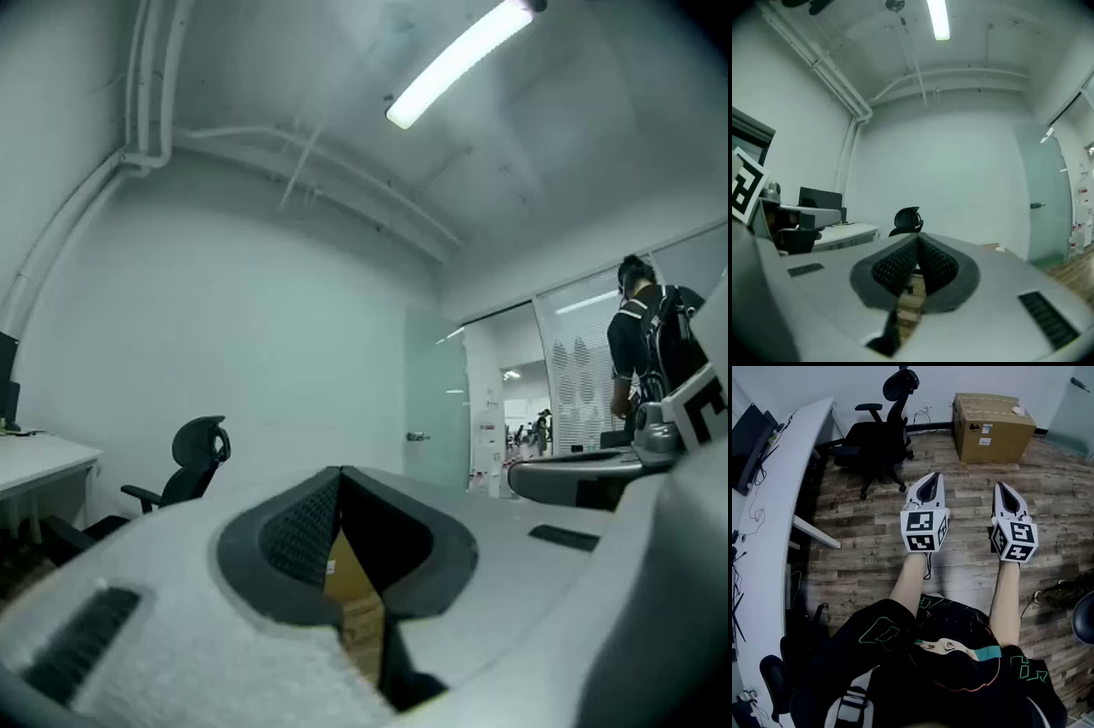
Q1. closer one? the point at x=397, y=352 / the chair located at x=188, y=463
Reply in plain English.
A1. The chair located at x=188, y=463, I think.

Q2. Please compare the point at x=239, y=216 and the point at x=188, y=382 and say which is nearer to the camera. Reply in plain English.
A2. The point at x=188, y=382.

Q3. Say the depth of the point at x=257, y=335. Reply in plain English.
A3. Maybe 1.50 m.

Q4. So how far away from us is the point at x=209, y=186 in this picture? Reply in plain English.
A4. 1.41 m, roughly.

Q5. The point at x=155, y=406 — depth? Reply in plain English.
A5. Looks like 0.99 m.

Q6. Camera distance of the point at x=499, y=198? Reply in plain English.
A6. Depth: 2.12 m.

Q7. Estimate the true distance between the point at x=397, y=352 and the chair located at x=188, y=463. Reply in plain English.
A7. Looks like 2.08 m.

